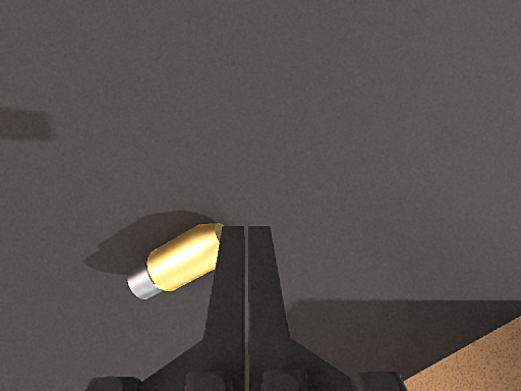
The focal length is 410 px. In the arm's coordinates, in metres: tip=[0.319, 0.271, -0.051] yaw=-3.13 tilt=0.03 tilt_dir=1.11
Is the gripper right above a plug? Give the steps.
Plug: at (176, 262)
Spot straight below the gripper: (247, 145)
Gap right in the picture ≈ -0.024 m
Gap up in the picture ≈ -0.038 m
Picture right, in the arm's axes = (cos(yaw), sin(yaw)) = (cos(-3.13), sin(-3.13)) = (-1.000, -0.012)
Picture up, in the arm's axes = (-sin(yaw), cos(yaw)) = (0.012, -1.000)
Move = gap right × picture right + gap up × picture up = -0.024 × (-1.000, -0.012) + (-0.038) × (0.012, -1.000) = (0.024, 0.038) m
Goal = tip + move = (0.319, 0.271) + (0.024, 0.038) = (0.343, 0.309) m
Length of the move = √(0.024² + 0.038²) = 0.045 m
Lined up (within 0.02 m)? 0.045 ≥ 0.02, so no
